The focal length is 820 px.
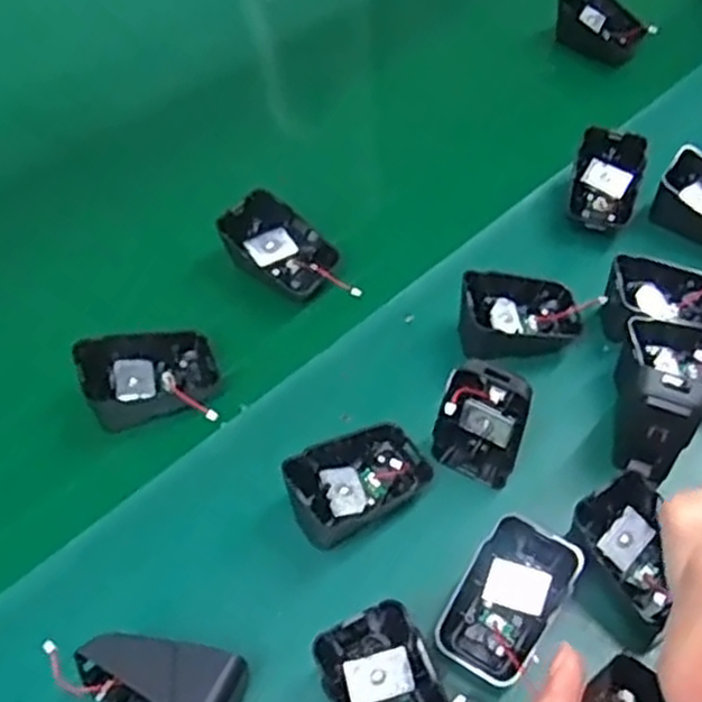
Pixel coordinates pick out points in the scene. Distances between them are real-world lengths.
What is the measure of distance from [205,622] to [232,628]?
0.51 inches

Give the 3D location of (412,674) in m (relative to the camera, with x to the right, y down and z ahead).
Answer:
(0.027, 0.142, 0.352)

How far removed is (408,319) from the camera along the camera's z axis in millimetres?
495

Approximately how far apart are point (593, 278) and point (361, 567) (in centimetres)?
24.1

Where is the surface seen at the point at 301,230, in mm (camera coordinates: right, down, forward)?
(-30, -75, 528)

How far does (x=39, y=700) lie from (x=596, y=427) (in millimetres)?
303

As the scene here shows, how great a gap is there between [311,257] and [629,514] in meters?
0.247

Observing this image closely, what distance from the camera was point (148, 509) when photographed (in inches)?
17.09

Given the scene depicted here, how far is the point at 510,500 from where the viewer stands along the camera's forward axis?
416 millimetres

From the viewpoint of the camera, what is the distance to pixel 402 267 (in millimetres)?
1407

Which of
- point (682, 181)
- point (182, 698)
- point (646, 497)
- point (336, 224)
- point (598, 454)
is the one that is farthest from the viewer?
point (336, 224)

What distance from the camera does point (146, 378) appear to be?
1.522 ft

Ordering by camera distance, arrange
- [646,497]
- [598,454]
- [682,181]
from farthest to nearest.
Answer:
[682,181] → [598,454] → [646,497]

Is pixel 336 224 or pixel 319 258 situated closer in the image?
pixel 319 258

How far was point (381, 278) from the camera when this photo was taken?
4.602 ft

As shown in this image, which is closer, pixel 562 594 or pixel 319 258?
pixel 562 594

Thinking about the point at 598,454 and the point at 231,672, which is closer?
the point at 231,672

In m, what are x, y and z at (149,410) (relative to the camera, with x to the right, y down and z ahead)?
(-0.106, 0.033, 0.454)

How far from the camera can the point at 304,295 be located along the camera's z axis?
19.98 inches

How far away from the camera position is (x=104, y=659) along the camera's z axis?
342 millimetres

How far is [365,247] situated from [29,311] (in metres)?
0.912

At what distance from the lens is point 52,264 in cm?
52.0

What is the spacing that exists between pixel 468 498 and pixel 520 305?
128mm
